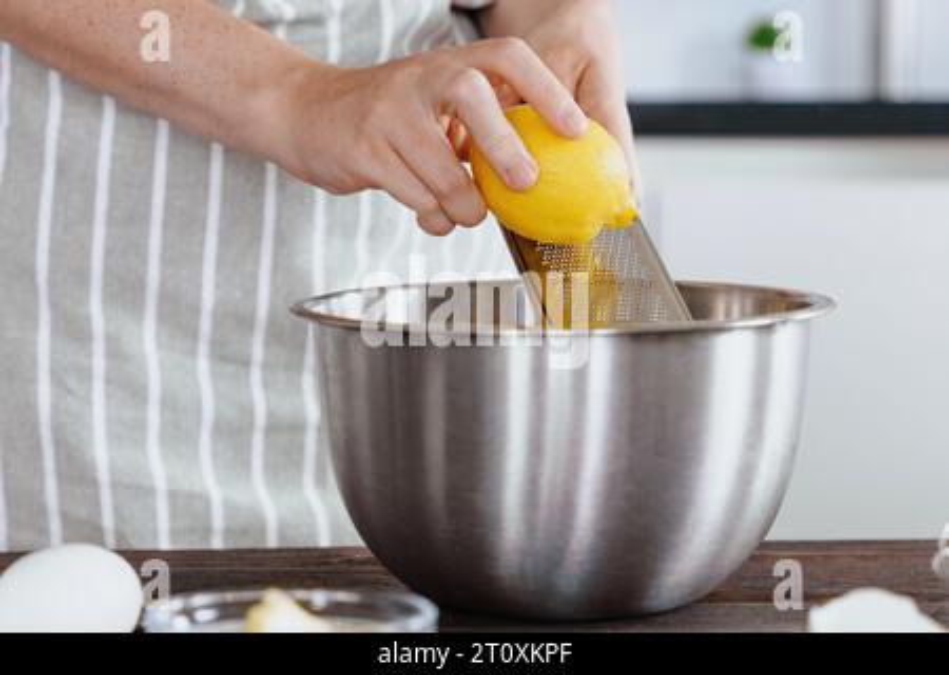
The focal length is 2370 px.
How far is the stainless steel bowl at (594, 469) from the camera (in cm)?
93.3
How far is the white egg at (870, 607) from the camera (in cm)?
84.4
